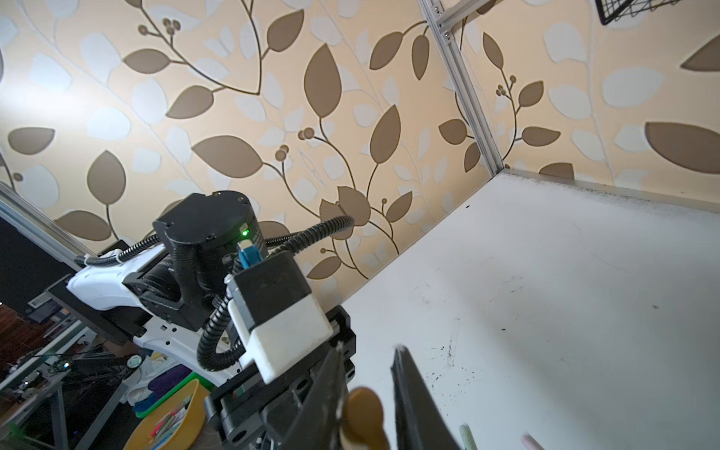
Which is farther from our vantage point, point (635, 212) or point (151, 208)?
point (151, 208)

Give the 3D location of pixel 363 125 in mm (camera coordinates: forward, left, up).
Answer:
(693, 16, 239)

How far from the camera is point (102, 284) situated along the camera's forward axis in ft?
0.93

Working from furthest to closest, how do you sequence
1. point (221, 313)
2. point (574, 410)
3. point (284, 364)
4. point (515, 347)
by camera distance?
point (515, 347) → point (574, 410) → point (221, 313) → point (284, 364)

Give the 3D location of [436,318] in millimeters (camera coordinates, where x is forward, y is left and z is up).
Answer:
(515, -137, -191)

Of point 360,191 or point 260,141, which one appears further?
point 360,191

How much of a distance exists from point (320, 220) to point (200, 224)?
55.7cm

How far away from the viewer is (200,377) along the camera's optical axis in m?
0.75

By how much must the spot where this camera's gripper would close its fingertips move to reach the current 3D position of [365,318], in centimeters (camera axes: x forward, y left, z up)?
(54.0, 1.0, -18.6)

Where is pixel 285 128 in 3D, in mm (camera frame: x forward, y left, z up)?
(644, 215, 215)

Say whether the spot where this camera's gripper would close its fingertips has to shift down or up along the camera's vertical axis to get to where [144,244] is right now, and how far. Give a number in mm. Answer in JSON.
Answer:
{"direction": "up", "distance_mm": 23}

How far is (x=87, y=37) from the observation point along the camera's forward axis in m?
0.51

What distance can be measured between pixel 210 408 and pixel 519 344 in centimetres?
41.7

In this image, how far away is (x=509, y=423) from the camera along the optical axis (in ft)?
1.09

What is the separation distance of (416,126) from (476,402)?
62.0cm

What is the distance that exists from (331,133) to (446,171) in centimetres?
37.5

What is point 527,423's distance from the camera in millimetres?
322

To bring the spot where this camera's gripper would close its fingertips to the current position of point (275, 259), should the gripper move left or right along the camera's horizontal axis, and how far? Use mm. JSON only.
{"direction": "left", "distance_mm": 45}

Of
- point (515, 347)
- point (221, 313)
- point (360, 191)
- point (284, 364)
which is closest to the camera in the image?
point (284, 364)

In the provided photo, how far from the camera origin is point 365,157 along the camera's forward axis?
28.29 inches

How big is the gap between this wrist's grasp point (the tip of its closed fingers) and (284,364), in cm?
3.6

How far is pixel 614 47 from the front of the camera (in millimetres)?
389

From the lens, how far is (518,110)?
621 millimetres

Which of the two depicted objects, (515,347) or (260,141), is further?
(260,141)

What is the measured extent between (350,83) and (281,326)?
66.2 centimetres

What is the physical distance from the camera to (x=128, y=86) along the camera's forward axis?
0.54 m

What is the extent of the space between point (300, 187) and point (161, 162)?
32.2cm
